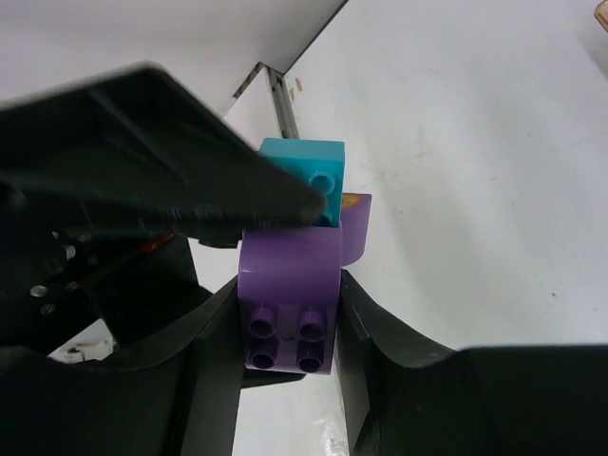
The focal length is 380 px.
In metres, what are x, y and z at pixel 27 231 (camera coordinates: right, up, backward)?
(-0.094, 0.000, -0.126)

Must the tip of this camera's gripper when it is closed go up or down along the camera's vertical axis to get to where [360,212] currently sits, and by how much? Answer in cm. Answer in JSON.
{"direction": "up", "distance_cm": 2.8}

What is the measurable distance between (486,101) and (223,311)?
347mm

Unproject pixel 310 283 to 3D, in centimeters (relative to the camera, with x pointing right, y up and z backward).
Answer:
(0.1, -1.7, -11.8)

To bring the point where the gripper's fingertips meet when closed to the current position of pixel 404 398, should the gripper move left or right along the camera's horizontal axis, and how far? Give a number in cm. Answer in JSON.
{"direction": "right", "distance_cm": 1.9}

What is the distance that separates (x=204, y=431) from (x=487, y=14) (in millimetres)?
429

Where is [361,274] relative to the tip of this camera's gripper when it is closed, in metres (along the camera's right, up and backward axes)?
(0.070, -0.031, -0.290)

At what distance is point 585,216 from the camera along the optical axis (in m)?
0.281

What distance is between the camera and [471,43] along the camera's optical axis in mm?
371

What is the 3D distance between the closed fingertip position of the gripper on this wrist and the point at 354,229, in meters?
0.044

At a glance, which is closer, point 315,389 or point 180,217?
point 180,217

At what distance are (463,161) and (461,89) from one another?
7.5 cm

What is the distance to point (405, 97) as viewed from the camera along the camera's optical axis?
0.425 metres

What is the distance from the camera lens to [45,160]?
107 mm

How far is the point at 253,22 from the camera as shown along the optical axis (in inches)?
24.06

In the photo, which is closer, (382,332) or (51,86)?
(382,332)

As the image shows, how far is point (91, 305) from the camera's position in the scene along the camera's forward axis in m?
0.165

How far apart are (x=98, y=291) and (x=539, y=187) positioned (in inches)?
12.76

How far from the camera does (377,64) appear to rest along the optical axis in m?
0.463

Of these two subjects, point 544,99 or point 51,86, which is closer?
point 544,99

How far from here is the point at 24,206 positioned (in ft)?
0.309

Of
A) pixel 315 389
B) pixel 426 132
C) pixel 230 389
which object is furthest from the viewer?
pixel 315 389

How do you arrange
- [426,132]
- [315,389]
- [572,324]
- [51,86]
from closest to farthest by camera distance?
[572,324] → [426,132] → [315,389] → [51,86]

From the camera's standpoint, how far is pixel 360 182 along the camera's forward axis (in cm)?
45.9

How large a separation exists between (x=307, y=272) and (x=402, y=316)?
0.300m

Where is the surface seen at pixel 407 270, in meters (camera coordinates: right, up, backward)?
(0.106, -0.041, -0.393)

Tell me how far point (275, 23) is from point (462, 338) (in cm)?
56.2
